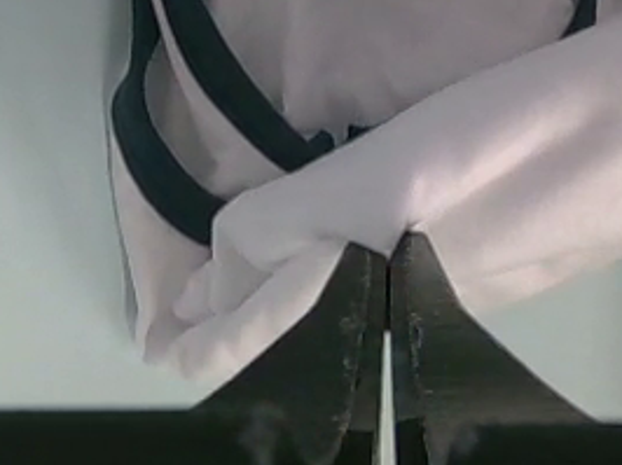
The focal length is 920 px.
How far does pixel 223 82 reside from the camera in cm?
28.4

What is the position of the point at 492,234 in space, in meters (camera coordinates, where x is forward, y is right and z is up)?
(0.146, 0.029, 0.000)

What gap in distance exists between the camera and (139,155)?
28.6 cm

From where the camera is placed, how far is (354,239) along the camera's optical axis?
147 mm

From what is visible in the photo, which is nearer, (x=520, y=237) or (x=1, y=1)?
(x=520, y=237)

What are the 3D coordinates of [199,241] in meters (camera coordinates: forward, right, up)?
(0.302, -0.036, -0.002)

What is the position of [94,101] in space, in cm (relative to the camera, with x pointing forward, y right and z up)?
(28.5, -6.7, 4.1)

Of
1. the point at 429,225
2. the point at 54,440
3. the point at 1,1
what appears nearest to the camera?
the point at 54,440

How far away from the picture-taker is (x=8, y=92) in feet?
0.896

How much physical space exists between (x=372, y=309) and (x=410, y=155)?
4.5 centimetres

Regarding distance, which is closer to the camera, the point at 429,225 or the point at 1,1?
the point at 429,225

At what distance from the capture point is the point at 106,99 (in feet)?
0.937

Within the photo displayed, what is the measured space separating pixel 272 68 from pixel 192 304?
82mm

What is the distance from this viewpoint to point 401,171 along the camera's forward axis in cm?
14.6

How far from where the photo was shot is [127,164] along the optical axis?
0.945 ft

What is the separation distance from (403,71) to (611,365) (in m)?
0.208

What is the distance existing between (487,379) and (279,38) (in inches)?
8.64

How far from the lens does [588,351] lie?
429 mm

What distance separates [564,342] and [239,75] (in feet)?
0.712

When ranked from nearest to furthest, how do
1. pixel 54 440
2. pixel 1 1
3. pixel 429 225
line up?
pixel 54 440 < pixel 429 225 < pixel 1 1

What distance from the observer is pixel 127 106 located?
28.1 centimetres

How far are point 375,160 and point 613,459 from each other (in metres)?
0.119
